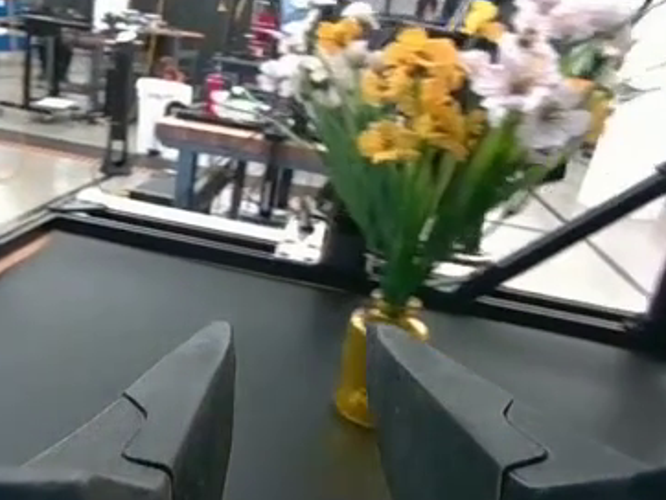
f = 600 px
Going 77cm along the direction the fingers point: short of the vase at pixel <372, 311> still? Reply YES or NO.
Answer:
NO
Looking at the gripper, is the vase at pixel <372, 311> off to its left or its right?
Answer:
right
